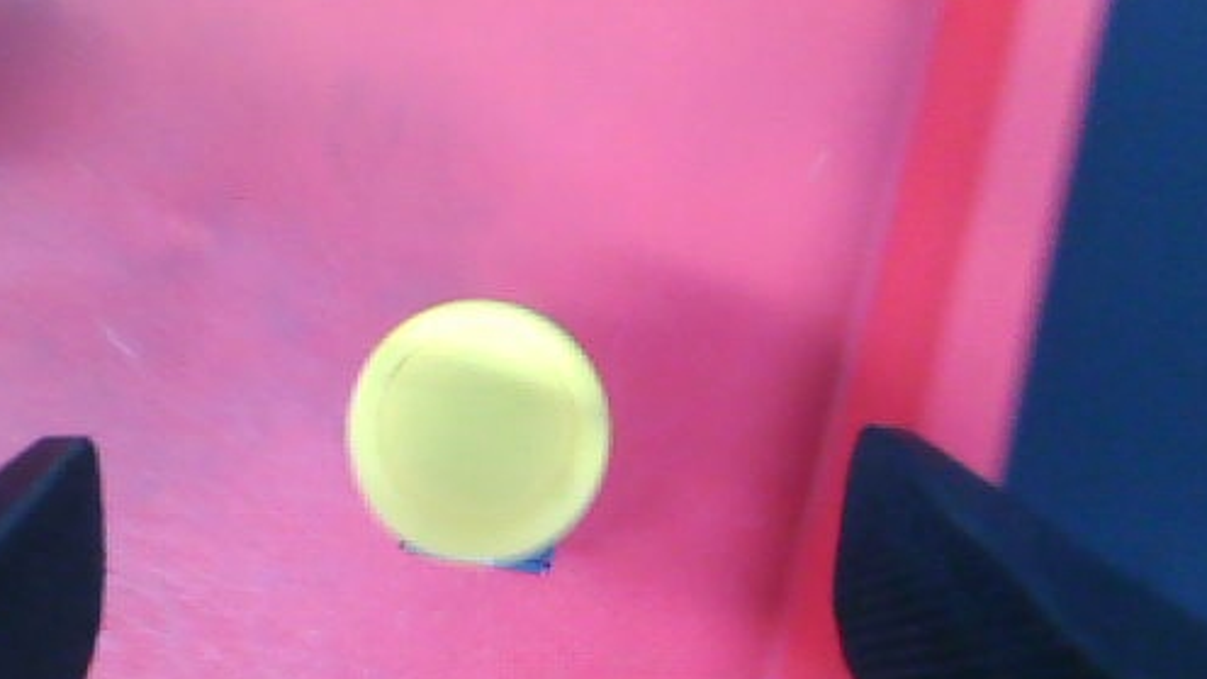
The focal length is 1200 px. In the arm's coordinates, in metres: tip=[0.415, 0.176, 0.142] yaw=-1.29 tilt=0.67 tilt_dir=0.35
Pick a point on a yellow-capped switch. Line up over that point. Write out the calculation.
Yellow-capped switch: pixel (478, 429)
Going straight down, the gripper lands at: (492, 545)
Error right in the image ≈ -0.002 m
Error up in the image ≈ 0.017 m
Image right, in the arm's axes = (cos(yaw), sin(yaw)) = (cos(-1.29), sin(-1.29)) = (0.277, -0.961)
Image up, in the arm's axes = (-sin(yaw), cos(yaw)) = (0.961, 0.277)
Move = error right × image right + error up × image up = -0.002 × (0.277, -0.961) + 0.017 × (0.961, 0.277) = (0.016, 0.007) m
Goal = tip + move = (0.415, 0.176) + (0.016, 0.007) = (0.431, 0.183) m
Distance to move = √(0.016² + 0.007²) = 0.017 m
Lined up to begin with (within 0.02 m)? 0.017 < 0.02, so yes
